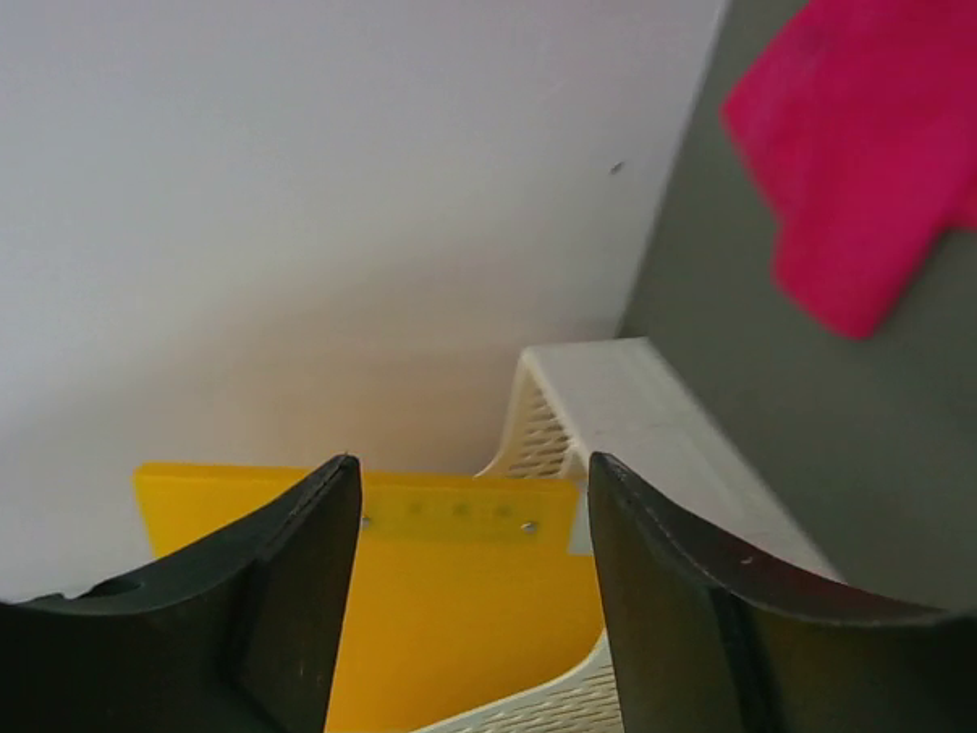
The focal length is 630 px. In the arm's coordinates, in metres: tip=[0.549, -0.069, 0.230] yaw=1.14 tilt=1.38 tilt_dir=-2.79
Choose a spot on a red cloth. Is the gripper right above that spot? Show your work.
Red cloth: pixel (853, 117)
Spot straight below the gripper: right of the image
Gap right in the image ≈ -0.055 m
Gap up in the image ≈ 0.109 m
Image right, in the arm's axes = (cos(yaw), sin(yaw)) = (cos(1.14), sin(1.14)) = (0.418, 0.909)
Image up, in the arm's axes = (-sin(yaw), cos(yaw)) = (-0.909, 0.418)
Move = gap right × image right + gap up × image up = -0.055 × (0.418, 0.909) + 0.109 × (-0.909, 0.418) = (-0.122, -0.004) m
New position = tip + move = (0.549, -0.069) + (-0.122, -0.004) = (0.427, -0.073) m
Distance to move = √((-0.122)² + (-0.004)²) = 0.122 m
Lined up (within 0.02 m)? 0.122 ≥ 0.02, so no
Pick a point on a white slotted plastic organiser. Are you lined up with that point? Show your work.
White slotted plastic organiser: pixel (586, 397)
Spot straight below the gripper: right of the image
Gap right in the image ≈ -0.197 m
Gap up in the image ≈ -0.009 m
Image right, in the arm's axes = (cos(yaw), sin(yaw)) = (cos(1.14), sin(1.14)) = (0.418, 0.909)
Image up, in the arm's axes = (-sin(yaw), cos(yaw)) = (-0.909, 0.418)
Move = gap right × image right + gap up × image up = -0.197 × (0.418, 0.909) + (-0.009) × (-0.909, 0.418) = (-0.074, -0.183) m
New position = tip + move = (0.549, -0.069) + (-0.074, -0.183) = (0.475, -0.252) m
Distance to move = √((-0.074)² + (-0.183)²) = 0.197 m
Lined up (within 0.02 m)? 0.197 ≥ 0.02, so no
